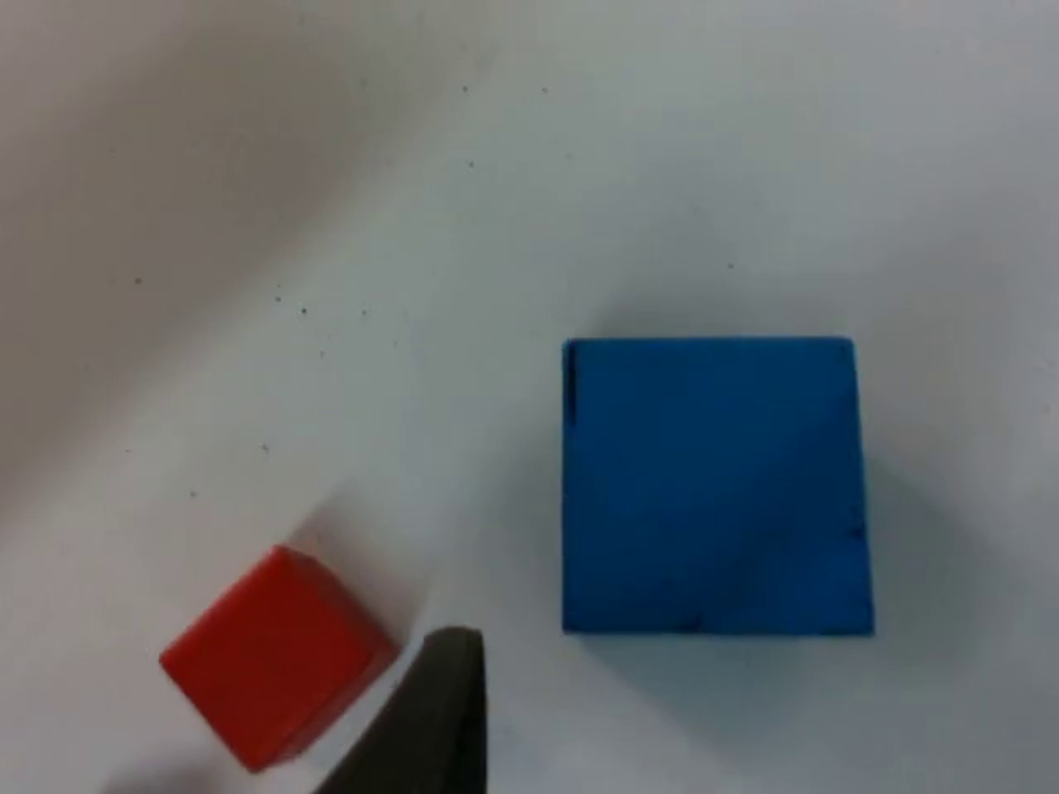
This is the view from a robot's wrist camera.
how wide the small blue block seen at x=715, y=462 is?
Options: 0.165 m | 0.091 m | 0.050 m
0.050 m
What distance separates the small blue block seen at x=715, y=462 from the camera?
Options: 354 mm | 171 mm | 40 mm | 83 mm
171 mm
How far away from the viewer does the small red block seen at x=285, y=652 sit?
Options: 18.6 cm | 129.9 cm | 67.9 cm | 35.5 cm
18.6 cm
